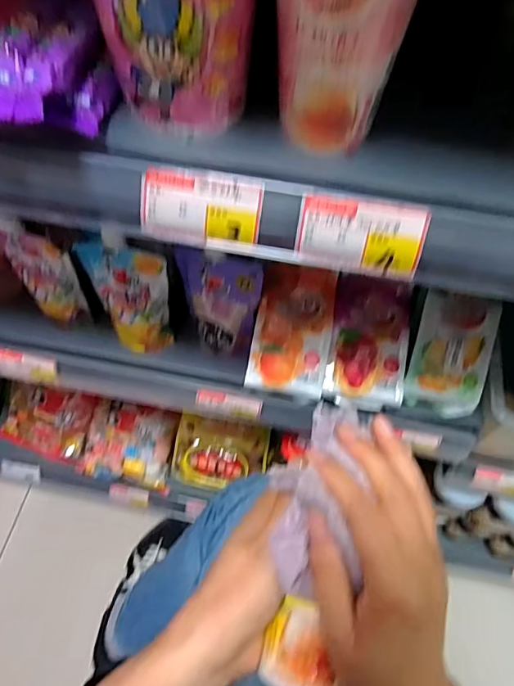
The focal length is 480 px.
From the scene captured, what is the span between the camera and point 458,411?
0.494 m

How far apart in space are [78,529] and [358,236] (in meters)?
0.956

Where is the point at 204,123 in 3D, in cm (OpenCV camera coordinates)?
(-3.0, -12.6, 27.6)

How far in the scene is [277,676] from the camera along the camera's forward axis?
293 millimetres

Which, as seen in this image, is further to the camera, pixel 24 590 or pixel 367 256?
pixel 24 590

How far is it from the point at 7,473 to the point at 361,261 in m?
0.789

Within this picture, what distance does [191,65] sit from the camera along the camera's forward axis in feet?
0.797

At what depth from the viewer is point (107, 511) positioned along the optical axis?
104.3 cm

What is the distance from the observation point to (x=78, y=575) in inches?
38.90

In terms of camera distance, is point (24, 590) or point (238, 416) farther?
point (24, 590)

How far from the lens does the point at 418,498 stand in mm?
284

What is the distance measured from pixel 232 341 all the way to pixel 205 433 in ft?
1.038

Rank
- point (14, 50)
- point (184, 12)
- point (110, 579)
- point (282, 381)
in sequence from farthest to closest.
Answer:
1. point (110, 579)
2. point (282, 381)
3. point (14, 50)
4. point (184, 12)

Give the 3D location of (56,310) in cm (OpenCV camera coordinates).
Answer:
(-21.2, -3.4, 51.0)

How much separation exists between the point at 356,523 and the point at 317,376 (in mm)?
223

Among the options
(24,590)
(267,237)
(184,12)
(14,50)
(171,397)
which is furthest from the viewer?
(24,590)

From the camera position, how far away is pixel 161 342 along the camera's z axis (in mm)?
529

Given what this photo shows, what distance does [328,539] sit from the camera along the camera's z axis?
272 millimetres

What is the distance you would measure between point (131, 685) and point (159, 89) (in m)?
0.333

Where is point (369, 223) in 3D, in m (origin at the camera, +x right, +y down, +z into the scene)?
(0.063, -0.067, 0.271)

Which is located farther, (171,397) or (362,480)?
(171,397)

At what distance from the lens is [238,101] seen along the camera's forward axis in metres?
0.281

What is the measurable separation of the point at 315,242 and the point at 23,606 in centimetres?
97.4
